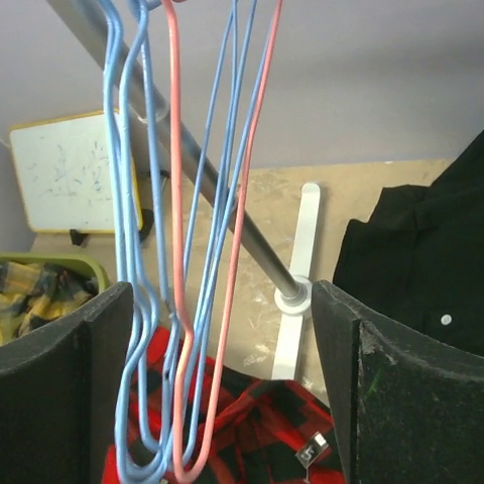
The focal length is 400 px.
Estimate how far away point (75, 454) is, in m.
0.087
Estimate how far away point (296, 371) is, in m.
0.499
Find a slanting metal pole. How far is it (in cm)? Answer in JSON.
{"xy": [82, 15], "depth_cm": 19.8}
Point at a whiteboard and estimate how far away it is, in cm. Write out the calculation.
Location: (59, 155)
Edges: (56, 120), (69, 229)
Size in pixels = sqrt((69 - 56)^2 + (229 - 120)^2) = 110 px
True size: about 20.4 cm
Depth = focal length * true size / size in pixels = 400 * 20.4 / 110 = 74.2 cm
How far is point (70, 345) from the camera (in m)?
0.088
